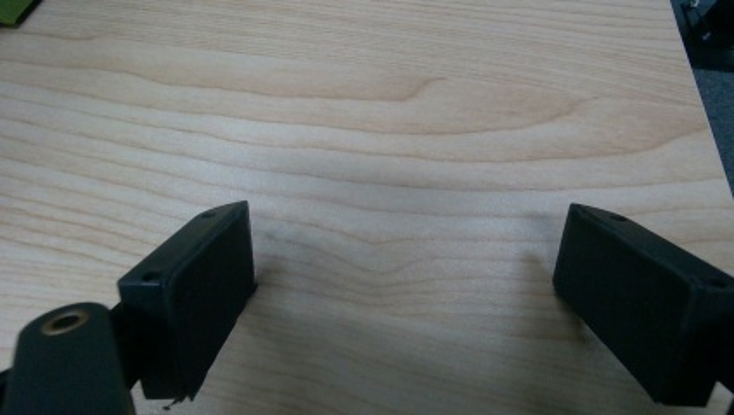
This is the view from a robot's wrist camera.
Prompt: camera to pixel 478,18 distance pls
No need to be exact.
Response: Approx. 15 centimetres.

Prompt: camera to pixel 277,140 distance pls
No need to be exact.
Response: Approx. 12 centimetres.

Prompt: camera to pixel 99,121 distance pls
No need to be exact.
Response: Approx. 13 centimetres.

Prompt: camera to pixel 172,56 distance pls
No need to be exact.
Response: Approx. 14 centimetres.

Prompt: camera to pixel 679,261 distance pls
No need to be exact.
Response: Approx. 6 centimetres.

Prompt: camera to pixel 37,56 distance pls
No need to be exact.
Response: Approx. 14 centimetres.

